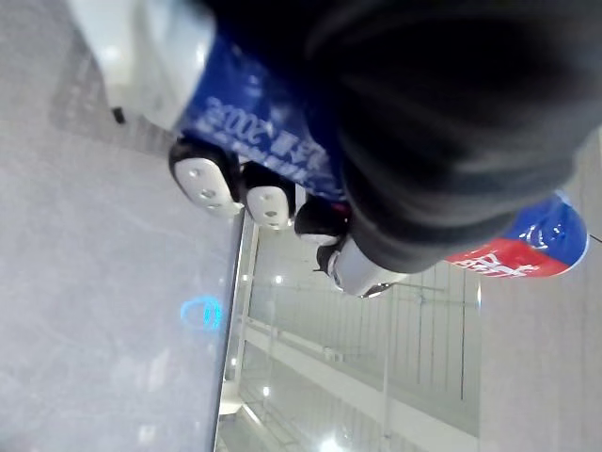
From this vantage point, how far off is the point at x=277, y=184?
approx. 10.3 cm

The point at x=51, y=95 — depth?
approx. 28.9 cm

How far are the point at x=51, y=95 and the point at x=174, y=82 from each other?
approx. 32.9 cm

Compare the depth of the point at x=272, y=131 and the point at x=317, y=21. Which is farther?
the point at x=272, y=131

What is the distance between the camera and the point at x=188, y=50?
approx. 7.0 cm

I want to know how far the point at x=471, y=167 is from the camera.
approx. 6.5 cm

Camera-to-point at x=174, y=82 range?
approx. 7.4 cm

